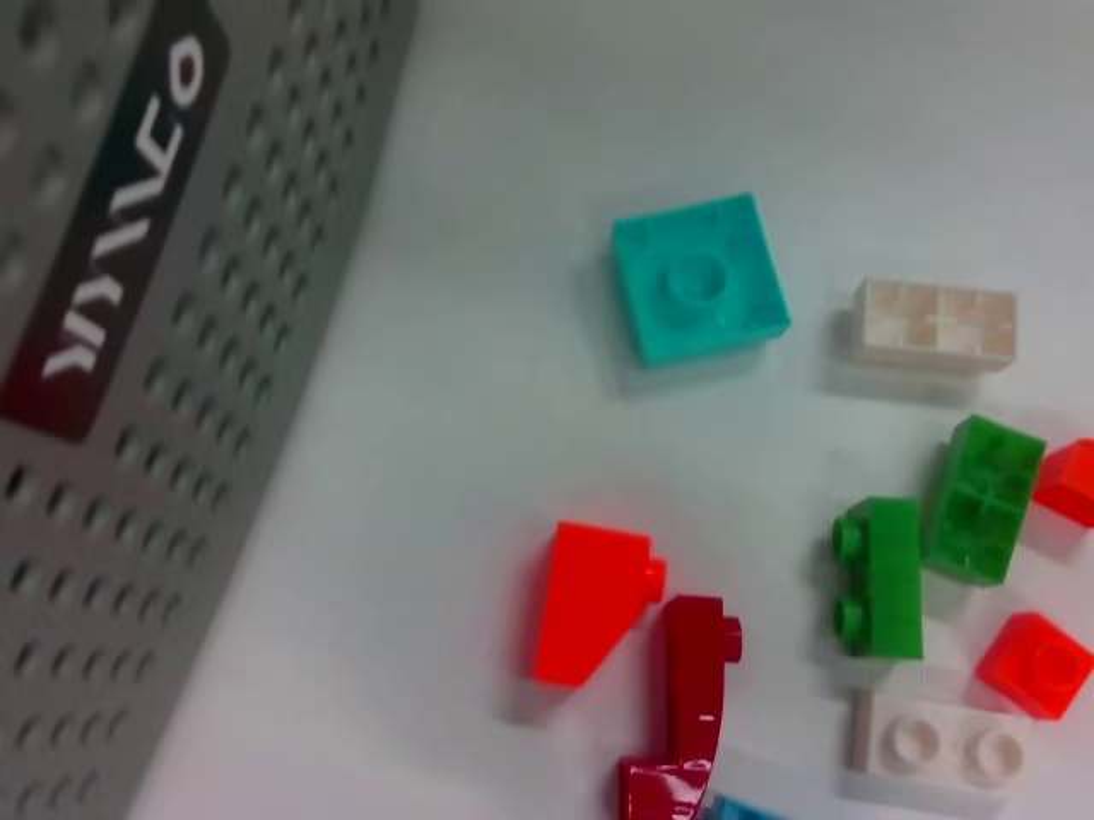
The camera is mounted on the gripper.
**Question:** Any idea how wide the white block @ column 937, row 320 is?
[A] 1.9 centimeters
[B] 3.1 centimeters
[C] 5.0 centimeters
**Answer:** A

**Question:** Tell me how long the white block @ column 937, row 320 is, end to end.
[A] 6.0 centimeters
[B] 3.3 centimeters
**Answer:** B

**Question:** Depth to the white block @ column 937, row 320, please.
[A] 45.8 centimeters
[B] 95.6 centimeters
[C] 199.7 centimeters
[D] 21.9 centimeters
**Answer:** D

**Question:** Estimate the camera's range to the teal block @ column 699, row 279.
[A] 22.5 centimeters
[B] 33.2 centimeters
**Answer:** A

